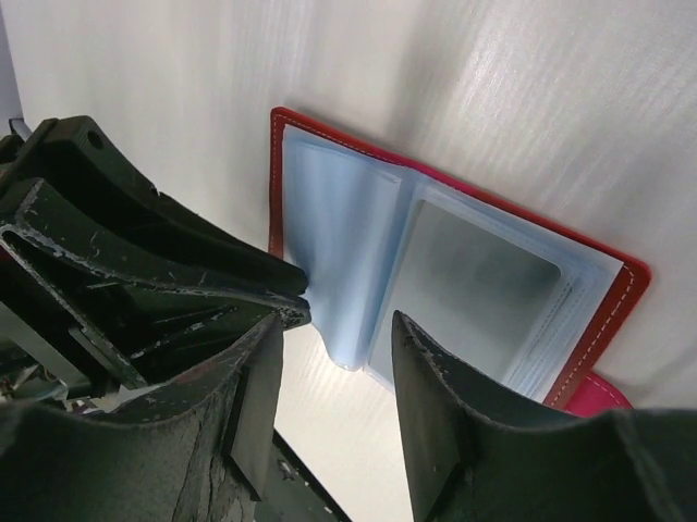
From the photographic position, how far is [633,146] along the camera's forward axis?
11.2 cm

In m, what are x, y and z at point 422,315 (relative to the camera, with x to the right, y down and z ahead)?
(0.029, 0.020, 0.170)

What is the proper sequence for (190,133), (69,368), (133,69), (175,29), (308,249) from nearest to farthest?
(69,368) → (308,249) → (175,29) → (190,133) → (133,69)

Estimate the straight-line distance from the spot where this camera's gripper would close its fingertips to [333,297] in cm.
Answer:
5.6

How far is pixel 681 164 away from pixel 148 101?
294 mm

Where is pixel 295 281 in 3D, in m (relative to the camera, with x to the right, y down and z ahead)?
(-0.026, 0.008, 0.214)

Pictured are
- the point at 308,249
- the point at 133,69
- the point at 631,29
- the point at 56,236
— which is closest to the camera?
the point at 631,29

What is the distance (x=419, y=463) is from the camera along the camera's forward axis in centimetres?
9.4

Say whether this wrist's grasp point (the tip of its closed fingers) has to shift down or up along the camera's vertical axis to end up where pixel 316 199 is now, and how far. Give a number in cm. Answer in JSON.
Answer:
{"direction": "up", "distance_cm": 4.9}

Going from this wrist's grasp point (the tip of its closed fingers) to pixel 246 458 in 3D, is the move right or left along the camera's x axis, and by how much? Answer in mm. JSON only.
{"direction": "left", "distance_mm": 18}

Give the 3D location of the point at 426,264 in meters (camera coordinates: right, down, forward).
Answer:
(0.029, 0.000, 0.162)

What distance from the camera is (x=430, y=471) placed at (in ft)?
0.28

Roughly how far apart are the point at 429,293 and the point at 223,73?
156 millimetres

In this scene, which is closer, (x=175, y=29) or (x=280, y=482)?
(x=175, y=29)

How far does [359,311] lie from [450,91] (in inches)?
3.90

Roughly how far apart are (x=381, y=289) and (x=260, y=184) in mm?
94

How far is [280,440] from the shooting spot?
1.016 ft

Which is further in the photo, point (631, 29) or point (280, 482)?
point (280, 482)

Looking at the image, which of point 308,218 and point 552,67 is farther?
point 308,218

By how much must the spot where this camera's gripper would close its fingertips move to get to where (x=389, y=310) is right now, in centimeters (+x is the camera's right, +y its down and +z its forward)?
(2.1, -0.1, 3.3)

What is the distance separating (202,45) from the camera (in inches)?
8.87

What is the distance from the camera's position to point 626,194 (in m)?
0.12

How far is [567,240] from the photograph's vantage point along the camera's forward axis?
128mm

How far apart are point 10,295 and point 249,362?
0.10 meters

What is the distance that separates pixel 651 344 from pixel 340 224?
0.391 feet

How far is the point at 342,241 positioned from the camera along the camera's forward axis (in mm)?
189

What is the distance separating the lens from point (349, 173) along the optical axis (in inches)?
6.83
